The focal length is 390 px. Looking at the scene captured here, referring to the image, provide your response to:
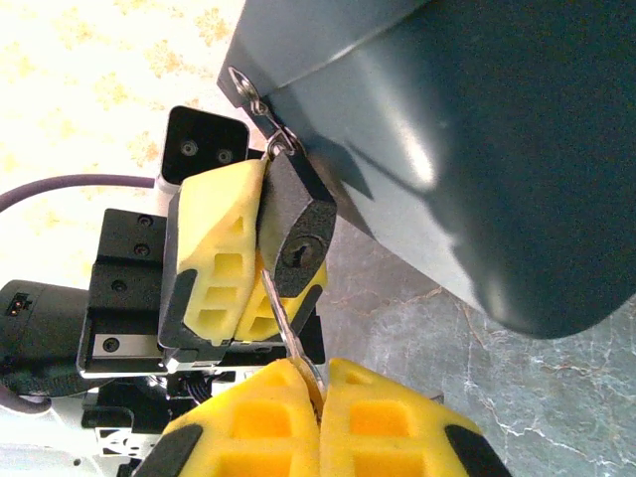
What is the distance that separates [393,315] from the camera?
251mm

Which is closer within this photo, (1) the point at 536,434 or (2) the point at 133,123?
(1) the point at 536,434

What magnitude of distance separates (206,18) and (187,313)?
622 mm

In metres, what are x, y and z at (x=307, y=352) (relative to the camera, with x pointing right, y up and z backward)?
(-0.007, -0.053, -0.174)

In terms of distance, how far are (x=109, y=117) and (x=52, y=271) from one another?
0.26 m

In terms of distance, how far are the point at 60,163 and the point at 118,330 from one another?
557mm

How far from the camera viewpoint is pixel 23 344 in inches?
7.55

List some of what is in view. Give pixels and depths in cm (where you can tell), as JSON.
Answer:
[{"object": "padlock", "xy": [298, 225], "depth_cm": 10.0}, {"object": "key", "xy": [286, 323]}]

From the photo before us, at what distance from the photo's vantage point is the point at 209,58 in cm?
62.2

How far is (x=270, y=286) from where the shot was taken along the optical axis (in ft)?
0.37

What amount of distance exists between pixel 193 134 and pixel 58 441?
0.21 metres

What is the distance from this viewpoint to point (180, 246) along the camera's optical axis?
0.382 ft

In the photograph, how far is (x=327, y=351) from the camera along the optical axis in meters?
0.34

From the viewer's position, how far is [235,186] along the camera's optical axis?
0.12m

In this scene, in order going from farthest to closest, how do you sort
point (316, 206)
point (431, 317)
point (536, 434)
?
1. point (431, 317)
2. point (536, 434)
3. point (316, 206)

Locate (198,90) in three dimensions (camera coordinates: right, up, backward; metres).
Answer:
(-0.201, 0.234, -0.626)

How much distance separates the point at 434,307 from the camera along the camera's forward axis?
21.4 centimetres

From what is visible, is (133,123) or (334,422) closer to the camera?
(334,422)
